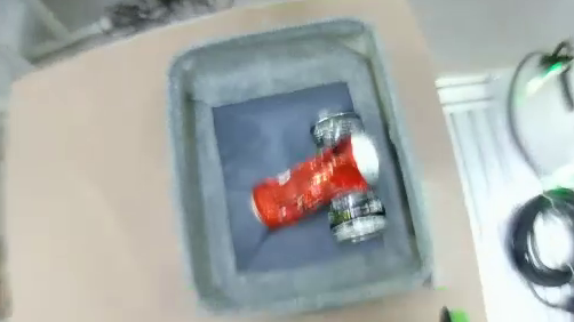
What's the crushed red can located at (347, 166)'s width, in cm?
Approx. 4.4 cm.
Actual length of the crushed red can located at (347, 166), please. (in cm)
Approx. 13.2 cm.
